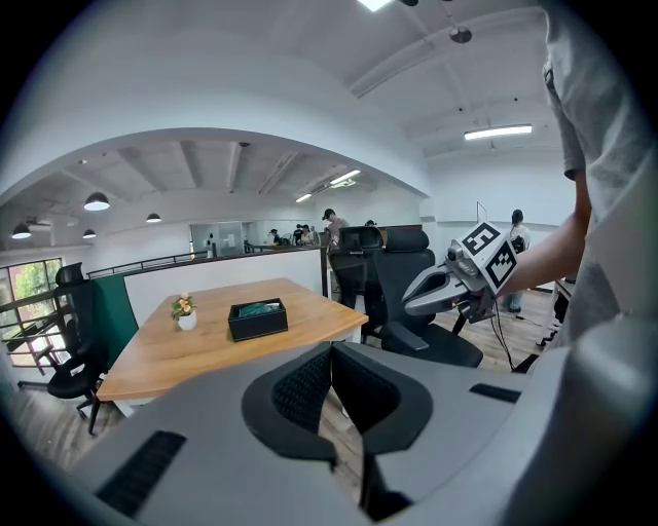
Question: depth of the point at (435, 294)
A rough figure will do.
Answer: It's about 21cm away.

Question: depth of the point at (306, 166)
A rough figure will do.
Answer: It's about 458cm away.

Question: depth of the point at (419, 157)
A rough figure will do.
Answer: It's about 309cm away.

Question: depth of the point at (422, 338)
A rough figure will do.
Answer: It's about 88cm away.

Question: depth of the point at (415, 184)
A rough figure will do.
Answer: It's about 295cm away.

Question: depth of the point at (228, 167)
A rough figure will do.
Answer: It's about 414cm away.

